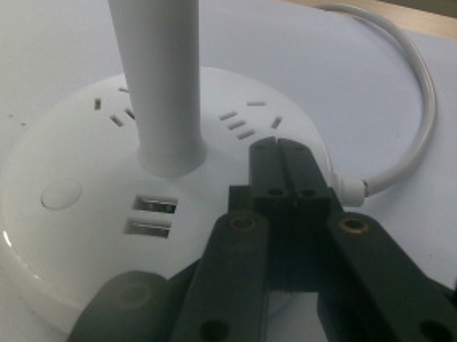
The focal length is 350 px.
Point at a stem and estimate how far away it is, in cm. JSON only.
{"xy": [153, 60], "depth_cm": 9.0}
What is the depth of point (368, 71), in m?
0.23
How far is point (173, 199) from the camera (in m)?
0.11
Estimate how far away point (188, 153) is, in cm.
11.5
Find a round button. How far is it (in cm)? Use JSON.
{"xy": [61, 195], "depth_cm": 10.9}
